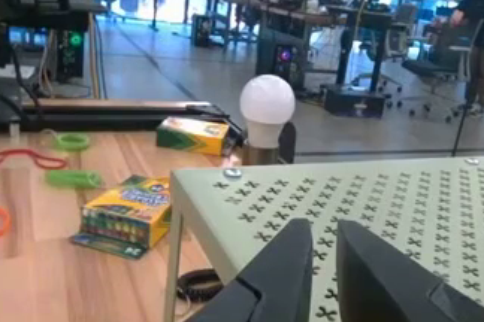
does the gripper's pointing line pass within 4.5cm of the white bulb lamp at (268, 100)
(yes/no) no
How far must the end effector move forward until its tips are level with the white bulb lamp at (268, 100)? 39.3cm
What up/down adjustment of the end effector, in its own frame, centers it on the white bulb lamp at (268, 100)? down by 6.7cm
